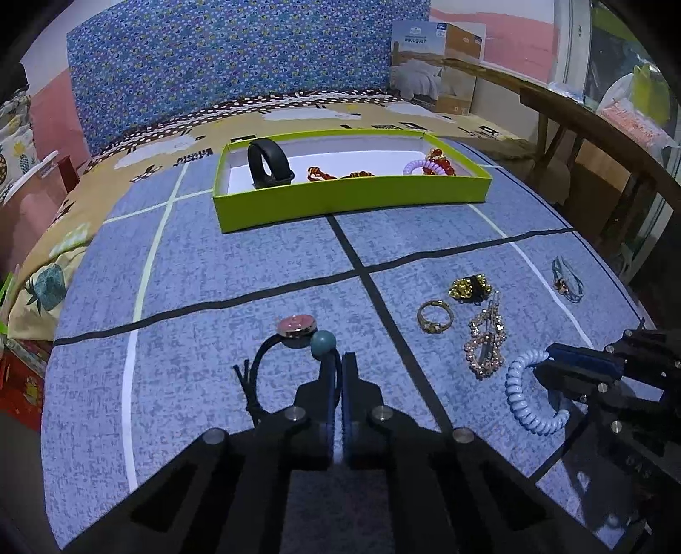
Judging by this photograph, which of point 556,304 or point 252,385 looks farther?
point 556,304

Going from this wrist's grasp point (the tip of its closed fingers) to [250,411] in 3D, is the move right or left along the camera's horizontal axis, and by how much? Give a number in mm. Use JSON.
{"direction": "left", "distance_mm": 40}

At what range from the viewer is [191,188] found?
255 millimetres

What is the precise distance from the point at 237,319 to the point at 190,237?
4.17 inches

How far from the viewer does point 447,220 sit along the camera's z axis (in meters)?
0.22

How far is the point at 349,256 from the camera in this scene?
181 millimetres

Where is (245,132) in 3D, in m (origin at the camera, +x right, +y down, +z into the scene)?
(-0.264, -0.464, 0.624)

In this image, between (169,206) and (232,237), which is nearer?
(232,237)

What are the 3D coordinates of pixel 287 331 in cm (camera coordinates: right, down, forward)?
(-2.6, 2.0, 13.3)

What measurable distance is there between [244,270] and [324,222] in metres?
0.08

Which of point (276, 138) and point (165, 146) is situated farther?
point (165, 146)

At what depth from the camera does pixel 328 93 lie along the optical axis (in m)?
1.04

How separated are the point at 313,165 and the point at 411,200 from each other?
129 mm

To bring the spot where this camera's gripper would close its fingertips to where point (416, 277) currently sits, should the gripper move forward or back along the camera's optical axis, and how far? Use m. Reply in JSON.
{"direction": "forward", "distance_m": 0.039}

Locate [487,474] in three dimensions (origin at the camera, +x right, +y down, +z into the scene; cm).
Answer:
(4.1, 5.0, 5.1)

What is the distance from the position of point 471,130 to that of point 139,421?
121.6 cm

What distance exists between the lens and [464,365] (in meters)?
0.13

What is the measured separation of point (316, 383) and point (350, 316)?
2.26 inches

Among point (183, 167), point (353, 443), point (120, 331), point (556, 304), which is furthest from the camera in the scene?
point (183, 167)

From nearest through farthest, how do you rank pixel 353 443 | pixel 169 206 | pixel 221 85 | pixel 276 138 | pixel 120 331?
pixel 353 443, pixel 120 331, pixel 169 206, pixel 276 138, pixel 221 85

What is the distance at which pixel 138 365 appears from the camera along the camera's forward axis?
11.8 centimetres

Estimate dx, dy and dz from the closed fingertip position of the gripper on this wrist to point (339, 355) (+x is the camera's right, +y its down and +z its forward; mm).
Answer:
(2, -3, 1)

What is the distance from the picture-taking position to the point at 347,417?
0.08 m

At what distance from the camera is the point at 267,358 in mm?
130

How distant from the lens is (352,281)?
0.17 meters

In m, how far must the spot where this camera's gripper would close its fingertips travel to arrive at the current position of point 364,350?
0.02
